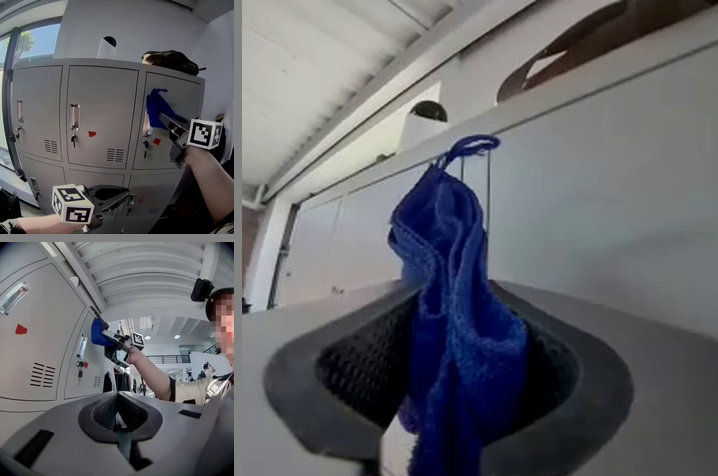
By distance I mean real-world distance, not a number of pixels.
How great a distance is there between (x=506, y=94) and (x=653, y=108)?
0.463 ft

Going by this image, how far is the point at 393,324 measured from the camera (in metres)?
0.090

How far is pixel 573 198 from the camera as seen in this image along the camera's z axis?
171 millimetres

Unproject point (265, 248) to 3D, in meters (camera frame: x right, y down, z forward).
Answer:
(-2.994, 0.326, 3.234)

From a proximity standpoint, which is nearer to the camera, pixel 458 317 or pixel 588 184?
pixel 458 317

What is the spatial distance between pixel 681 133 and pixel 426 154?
0.797ft

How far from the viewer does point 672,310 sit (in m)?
0.127

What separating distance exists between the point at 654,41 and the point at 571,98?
0.075m

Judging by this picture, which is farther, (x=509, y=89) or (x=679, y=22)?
(x=509, y=89)

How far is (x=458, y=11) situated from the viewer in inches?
37.23

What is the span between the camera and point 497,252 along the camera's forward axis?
0.204 metres

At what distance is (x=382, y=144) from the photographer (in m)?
1.760

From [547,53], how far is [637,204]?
0.171m

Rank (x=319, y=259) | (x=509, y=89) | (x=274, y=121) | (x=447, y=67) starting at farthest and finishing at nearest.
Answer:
(x=274, y=121) → (x=447, y=67) → (x=319, y=259) → (x=509, y=89)

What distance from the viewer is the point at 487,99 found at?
914 millimetres

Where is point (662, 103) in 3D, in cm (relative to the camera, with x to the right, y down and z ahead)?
(11.7, -7.6, 13.6)

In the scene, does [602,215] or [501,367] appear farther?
[602,215]

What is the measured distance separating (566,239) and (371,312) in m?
0.126

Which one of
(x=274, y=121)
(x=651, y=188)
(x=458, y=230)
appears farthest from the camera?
(x=274, y=121)

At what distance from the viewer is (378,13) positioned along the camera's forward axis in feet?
3.169

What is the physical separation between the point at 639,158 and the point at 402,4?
140.5 cm

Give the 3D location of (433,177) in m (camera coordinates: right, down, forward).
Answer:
(-0.023, -0.029, 0.127)

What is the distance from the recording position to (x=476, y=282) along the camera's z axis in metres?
0.104
